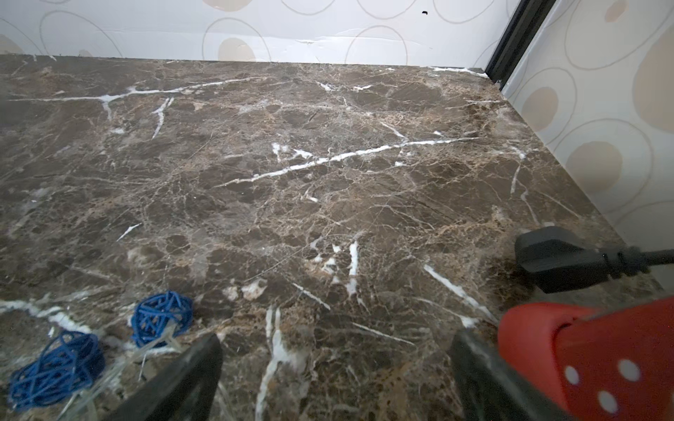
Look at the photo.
Which one is closer up, pixel (349, 280) or the red perforated colander at (591, 357)?
a. pixel (349, 280)
b. the red perforated colander at (591, 357)
Answer: b.
Which one is closer up, pixel (399, 97) or pixel (484, 360)?
a. pixel (484, 360)
b. pixel (399, 97)
Answer: a.
Which one is closer up, pixel (362, 338) or pixel (585, 403)?
a. pixel (585, 403)
b. pixel (362, 338)
Answer: a.
Which one is closer up, pixel (278, 161) or pixel (498, 306)?
a. pixel (278, 161)
b. pixel (498, 306)
Answer: b.
How far is pixel (362, 338) located from the red perforated colander at (591, 357)?
a. 10.3 centimeters
b. 21.6 centimeters
c. 14.9 centimeters
Answer: a.
How much is the distance from pixel (399, 97) to pixel (349, 280)?
a. 23.9 centimeters
b. 4.7 centimeters
c. 13.9 centimeters
d. 8.1 centimeters
Answer: a.
Estimate how far pixel (585, 403) lies from pixel (484, 360) in the physical scene.
a. 15.2 centimeters
b. 9.4 centimeters
c. 24.5 centimeters
d. 5.8 centimeters
Answer: d.
